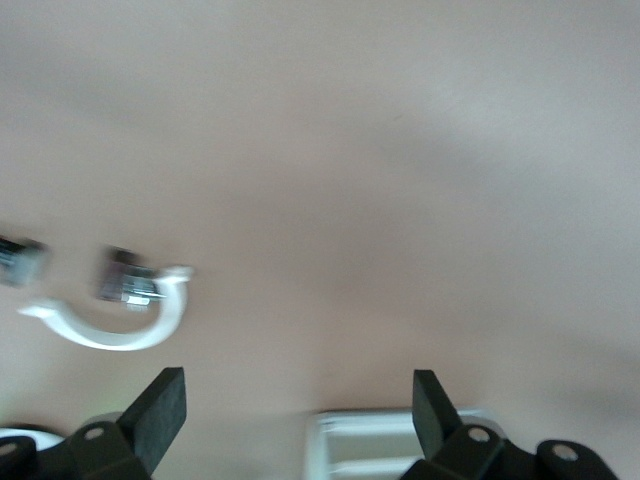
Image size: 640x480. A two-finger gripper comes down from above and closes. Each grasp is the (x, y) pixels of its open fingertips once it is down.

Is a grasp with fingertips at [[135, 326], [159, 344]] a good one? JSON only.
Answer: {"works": true}

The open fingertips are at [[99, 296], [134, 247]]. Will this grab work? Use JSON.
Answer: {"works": true}

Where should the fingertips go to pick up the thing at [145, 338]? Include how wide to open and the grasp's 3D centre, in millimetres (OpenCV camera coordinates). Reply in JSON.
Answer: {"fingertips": [[136, 316], [184, 337]], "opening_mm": 67, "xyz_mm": [-215, 110, 513]}

